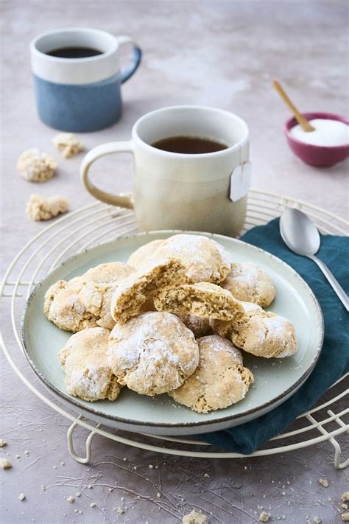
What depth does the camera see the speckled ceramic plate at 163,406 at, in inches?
Its depth is about 22.2 in.

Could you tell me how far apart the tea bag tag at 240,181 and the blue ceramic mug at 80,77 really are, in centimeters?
The distance is about 26.5 cm.

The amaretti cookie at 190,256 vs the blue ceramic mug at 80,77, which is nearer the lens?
The amaretti cookie.

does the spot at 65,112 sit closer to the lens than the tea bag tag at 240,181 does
no

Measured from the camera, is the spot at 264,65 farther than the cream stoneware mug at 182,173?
yes

